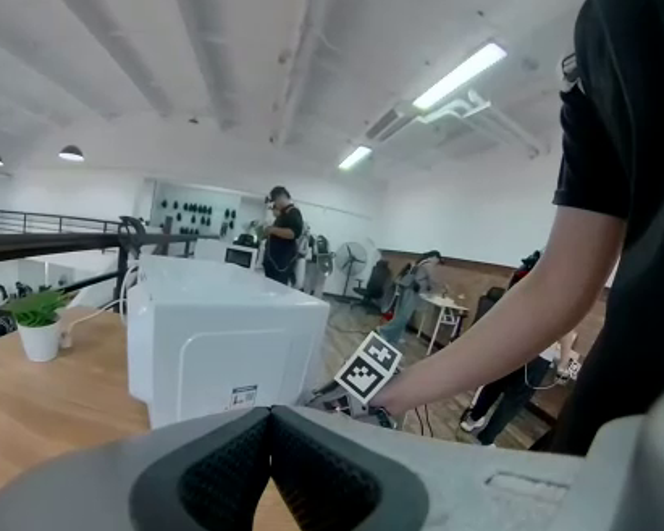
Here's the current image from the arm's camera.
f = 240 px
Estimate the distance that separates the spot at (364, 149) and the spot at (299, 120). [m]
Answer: 1.38 m.
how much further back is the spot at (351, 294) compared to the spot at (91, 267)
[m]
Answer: 2.33 m.
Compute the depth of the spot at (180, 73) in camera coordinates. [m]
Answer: 2.93 m.
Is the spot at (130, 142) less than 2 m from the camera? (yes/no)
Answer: No.
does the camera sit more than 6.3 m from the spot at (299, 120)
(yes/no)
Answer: No.
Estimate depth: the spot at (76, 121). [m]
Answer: 3.27 m.
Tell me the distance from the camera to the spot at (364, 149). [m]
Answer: 3.94 m.
